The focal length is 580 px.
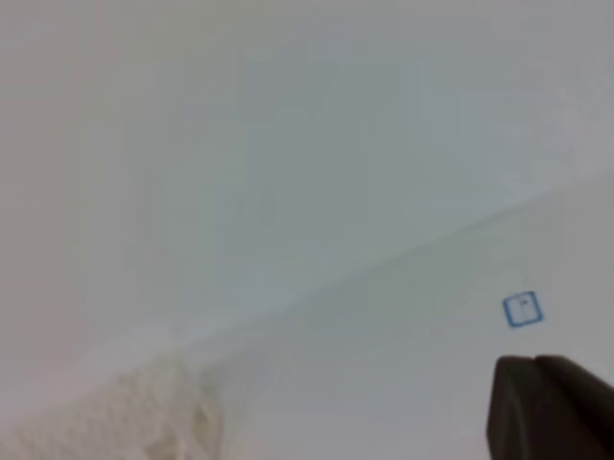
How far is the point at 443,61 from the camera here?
53.0cm

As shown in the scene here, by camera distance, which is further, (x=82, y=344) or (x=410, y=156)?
(x=82, y=344)

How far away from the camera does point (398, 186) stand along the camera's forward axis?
579 mm

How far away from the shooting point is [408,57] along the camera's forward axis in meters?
0.526

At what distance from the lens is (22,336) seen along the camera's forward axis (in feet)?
2.093

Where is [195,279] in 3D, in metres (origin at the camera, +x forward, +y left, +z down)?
(0.614, 0.107, 0.034)

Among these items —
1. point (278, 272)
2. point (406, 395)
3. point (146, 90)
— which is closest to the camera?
point (406, 395)

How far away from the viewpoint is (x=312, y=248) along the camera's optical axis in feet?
1.981

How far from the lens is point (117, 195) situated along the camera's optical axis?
570mm

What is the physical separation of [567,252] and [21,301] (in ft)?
1.760

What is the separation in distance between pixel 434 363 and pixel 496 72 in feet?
0.897

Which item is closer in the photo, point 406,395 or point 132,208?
point 406,395

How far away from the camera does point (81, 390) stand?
667 mm

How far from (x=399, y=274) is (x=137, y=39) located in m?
0.326

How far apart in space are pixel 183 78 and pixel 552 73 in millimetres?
335

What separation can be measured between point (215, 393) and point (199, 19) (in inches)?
13.26

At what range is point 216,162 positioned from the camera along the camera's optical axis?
0.558 m

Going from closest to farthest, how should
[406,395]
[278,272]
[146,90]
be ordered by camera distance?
[406,395], [146,90], [278,272]

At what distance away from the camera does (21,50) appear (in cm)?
50.6

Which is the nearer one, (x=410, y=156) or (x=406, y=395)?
(x=406, y=395)

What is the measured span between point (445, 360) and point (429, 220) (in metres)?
0.186

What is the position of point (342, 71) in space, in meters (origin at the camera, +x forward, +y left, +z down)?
(0.528, -0.042, -0.159)

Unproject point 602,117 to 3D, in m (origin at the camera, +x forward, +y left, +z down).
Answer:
(0.560, -0.291, -0.124)
